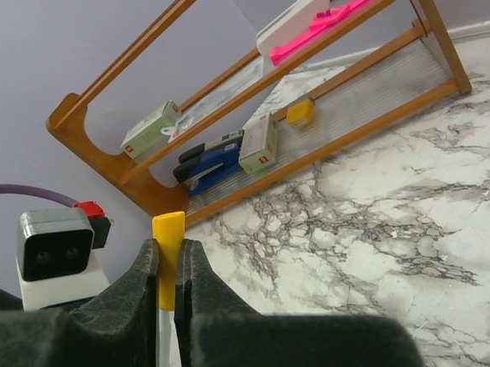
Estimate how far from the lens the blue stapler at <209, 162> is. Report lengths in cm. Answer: It's roughly 67.9 cm from the lens.
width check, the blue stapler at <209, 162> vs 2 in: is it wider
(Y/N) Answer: Y
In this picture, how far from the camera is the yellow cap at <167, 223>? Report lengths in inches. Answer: 5.4 in, roughly.
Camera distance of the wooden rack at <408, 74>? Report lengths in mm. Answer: Its depth is about 514 mm.
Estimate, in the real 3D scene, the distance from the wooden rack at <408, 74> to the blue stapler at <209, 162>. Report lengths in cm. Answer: roughly 34.0 cm
